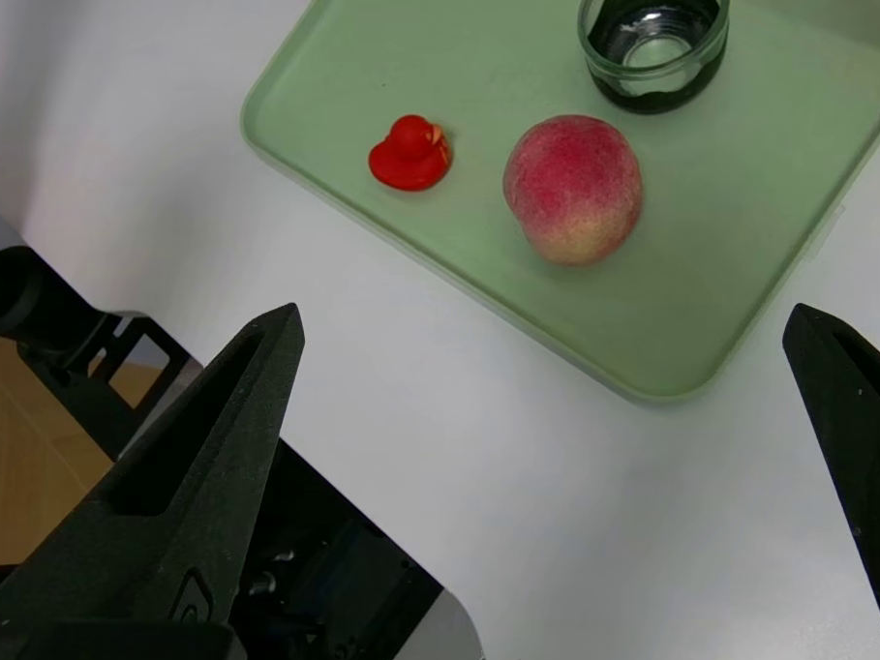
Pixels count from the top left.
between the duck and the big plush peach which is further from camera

The duck.

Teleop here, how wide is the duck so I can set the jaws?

1.6 inches.

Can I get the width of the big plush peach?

2.6 inches.

